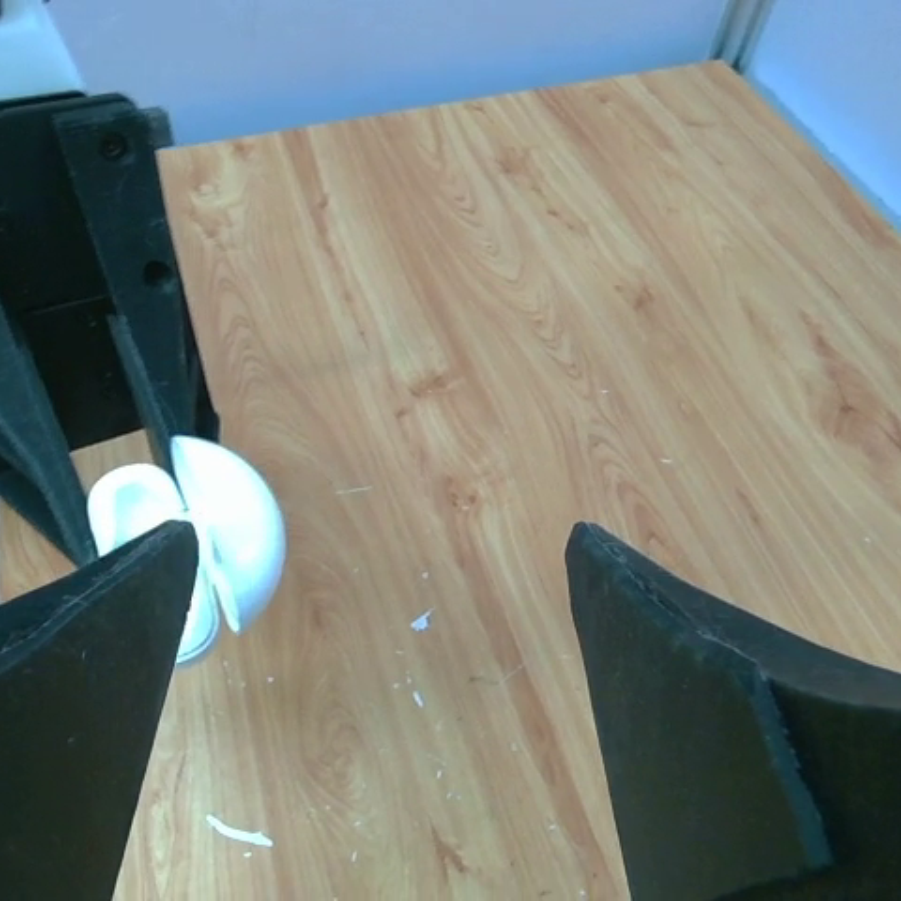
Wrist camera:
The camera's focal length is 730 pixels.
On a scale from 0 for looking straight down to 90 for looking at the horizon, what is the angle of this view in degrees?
34
